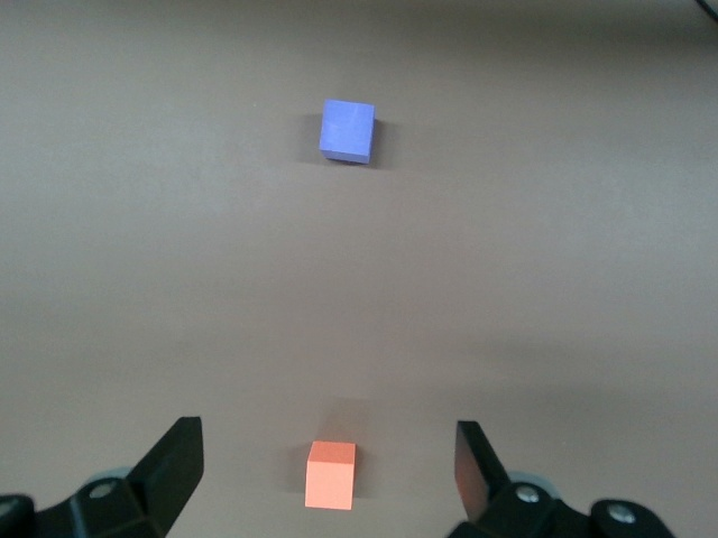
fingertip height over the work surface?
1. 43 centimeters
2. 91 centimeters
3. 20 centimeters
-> 1. 43 centimeters
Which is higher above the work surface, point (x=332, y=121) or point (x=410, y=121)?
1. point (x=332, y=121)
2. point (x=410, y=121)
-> 1. point (x=332, y=121)
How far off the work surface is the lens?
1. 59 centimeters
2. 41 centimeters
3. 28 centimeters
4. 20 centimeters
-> 1. 59 centimeters
